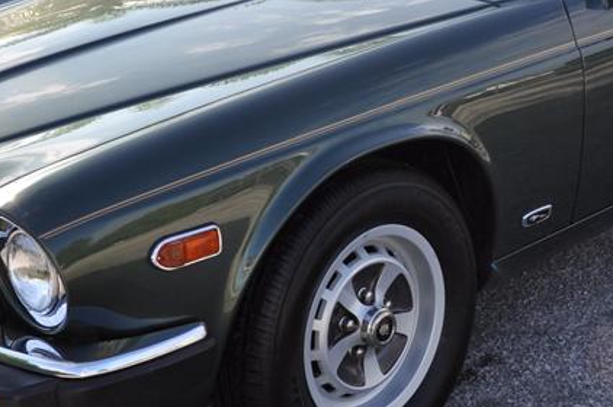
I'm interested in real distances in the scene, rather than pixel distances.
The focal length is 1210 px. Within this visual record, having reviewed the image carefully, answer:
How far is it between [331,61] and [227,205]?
56 centimetres

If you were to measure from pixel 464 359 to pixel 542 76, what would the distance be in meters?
0.81

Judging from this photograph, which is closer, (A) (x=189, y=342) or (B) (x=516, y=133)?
(A) (x=189, y=342)

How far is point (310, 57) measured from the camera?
3032 mm

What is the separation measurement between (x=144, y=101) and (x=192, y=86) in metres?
0.13

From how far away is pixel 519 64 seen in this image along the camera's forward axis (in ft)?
10.7

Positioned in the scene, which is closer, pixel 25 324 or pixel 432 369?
pixel 25 324

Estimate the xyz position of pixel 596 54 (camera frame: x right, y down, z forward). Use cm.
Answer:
(85, -43, 348)

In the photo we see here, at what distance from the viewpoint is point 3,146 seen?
272 centimetres

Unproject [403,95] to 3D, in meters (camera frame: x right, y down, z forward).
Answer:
(0.24, -0.27, 2.99)

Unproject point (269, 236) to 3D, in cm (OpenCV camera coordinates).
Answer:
(-8, 7, 267)

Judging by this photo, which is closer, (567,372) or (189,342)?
(189,342)

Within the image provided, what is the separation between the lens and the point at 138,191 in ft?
8.28

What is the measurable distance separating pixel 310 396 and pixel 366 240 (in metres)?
0.39

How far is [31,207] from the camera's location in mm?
2457

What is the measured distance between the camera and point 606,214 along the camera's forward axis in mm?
3725

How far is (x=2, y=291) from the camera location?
257 cm

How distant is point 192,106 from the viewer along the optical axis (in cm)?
277

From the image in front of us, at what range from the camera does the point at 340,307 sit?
299 centimetres

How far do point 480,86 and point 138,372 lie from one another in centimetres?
122

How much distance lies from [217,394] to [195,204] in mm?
504
